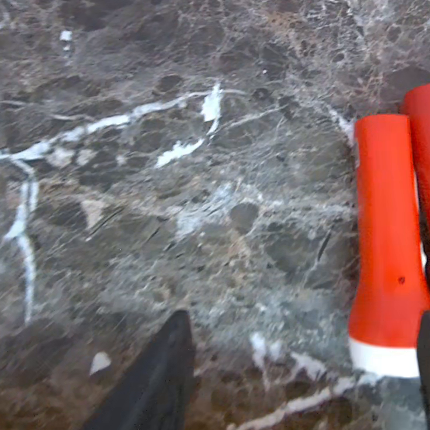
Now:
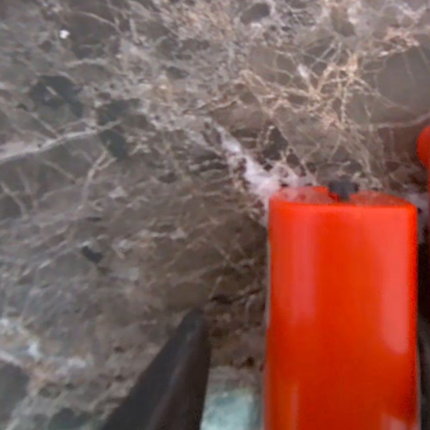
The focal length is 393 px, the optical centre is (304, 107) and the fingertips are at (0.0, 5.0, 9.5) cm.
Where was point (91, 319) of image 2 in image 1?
[281, 185]
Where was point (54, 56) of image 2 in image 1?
[261, 80]
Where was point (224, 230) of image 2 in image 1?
[332, 147]
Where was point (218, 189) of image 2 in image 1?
[329, 130]
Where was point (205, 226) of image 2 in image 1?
[324, 146]
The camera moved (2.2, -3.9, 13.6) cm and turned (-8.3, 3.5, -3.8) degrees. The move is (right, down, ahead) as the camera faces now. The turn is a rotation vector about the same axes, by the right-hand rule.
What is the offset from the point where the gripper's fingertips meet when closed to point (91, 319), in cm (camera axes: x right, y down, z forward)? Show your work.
Match in image 1: (281, 185)
Lens distortion: small
Corrected for the turn = (281, 185) rotated by (8.3, -3.5, 3.8) degrees = (254, 125)
Disparity in y = 125 - 319 = -194 px
Pixels from centre = 125 - 107 = 18 px
Depth = (focal length * move down - pixels from centre * move ahead) / disparity = (393 * (-3.9) - 18 * 13.6) / (-194) = (-1532.7 - 244.8) / (-194) = -1777.5 / (-194) = 9.2 cm
Right of the camera: about -5.0 cm
Down from the camera: about 4.7 cm
Offset = (right, down, depth) - fingertips = (-5.0, 4.7, 9.2) - (0.0, 5.0, 9.5) = (-5.0, -0.3, -0.3) cm
Between the fingers? maybe
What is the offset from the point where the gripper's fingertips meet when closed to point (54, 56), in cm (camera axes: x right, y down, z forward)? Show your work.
Match in image 1: (261, 80)
Lens distortion: small
Corrected for the turn = (261, 80) rotated by (8.3, -3.5, 3.8) degrees = (239, 18)
Disparity in x = 239 - 54 = 185 px
Pixels from centre = 239 - 304 = -65 px
Depth = (focal length * move right - pixels from centre * move ahead) / disparity = (393 * 2.2 - (-65) * 13.6) / 185 = (864.6 - (-884)) / 185 = 1748.6 / 185 = 9.5 cm
Right of the camera = (x - centre x) * depth / focal length = (54 - 304) * 9.5 / 393 = -6.0 cm
Down from the camera = (y - centre y) * depth / focal length = (56 - 107) * 9.5 / 393 = -1.2 cm
Offset = (right, down, depth) - fingertips = (-6.0, -1.2, 9.5) - (0.0, 5.0, 9.5) = (-6.0, -6.2, 0.0) cm
Between the fingers? no
